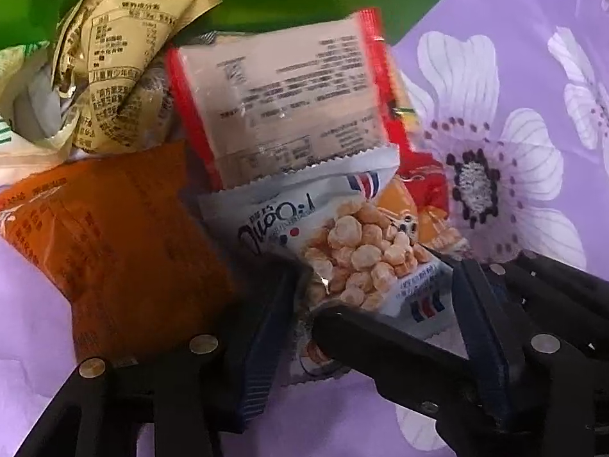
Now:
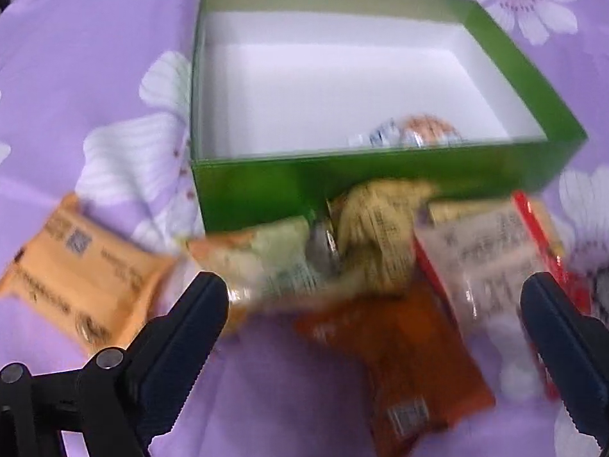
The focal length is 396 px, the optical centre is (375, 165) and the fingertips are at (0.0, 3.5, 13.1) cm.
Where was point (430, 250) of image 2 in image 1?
[198, 85]
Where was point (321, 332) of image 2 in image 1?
[2, 219]
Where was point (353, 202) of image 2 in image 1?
[80, 12]
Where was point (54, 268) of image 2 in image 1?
out of view
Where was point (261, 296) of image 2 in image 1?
out of view
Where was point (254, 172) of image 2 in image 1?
out of view
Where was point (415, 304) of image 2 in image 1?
[144, 176]
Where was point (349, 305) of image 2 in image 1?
[48, 176]
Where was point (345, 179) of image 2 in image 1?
out of view
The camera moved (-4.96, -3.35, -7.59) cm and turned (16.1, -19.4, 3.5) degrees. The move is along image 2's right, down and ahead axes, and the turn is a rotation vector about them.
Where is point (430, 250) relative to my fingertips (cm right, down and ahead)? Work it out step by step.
Match in image 1: (198, 85)
Lens distortion: too large to triangulate
Depth by eye ~ 22.7 cm
Right of the camera = (x - centre x) * depth / focal length = (430 - 375) * 22.7 / 396 = 3.2 cm
Down from the camera = (y - centre y) * depth / focal length = (250 - 165) * 22.7 / 396 = 4.9 cm
Offset = (right, down, depth) - fingertips = (3.2, 4.9, 22.7) - (0.0, 3.5, 13.1) = (3.2, 1.4, 9.6) cm
Would the fingertips close on that exact spot? no
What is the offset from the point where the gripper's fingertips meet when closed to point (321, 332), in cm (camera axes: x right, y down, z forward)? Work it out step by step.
Match in image 1: (2, 219)
Lens distortion: too large to triangulate
Depth by eye ~ 17.8 cm
Right of the camera ~ -2.6 cm
Down from the camera ~ 8.1 cm
Offset = (right, down, depth) - fingertips = (-2.6, 8.1, 17.8) - (0.0, 3.5, 13.1) = (-2.6, 4.6, 4.7) cm
Would the fingertips close on that exact spot? no
